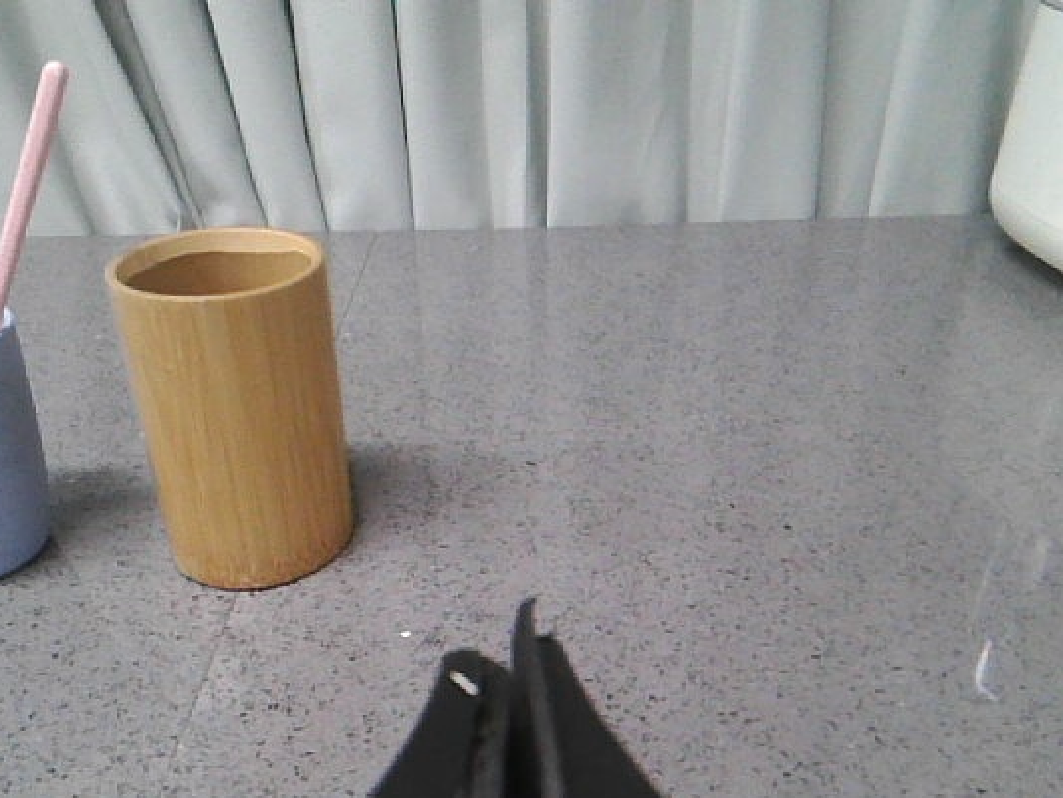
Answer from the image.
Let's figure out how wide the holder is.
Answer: 3 inches
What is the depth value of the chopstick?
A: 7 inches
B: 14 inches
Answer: B
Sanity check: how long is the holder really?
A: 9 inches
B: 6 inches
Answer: B
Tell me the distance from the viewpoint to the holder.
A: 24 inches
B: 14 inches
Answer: B
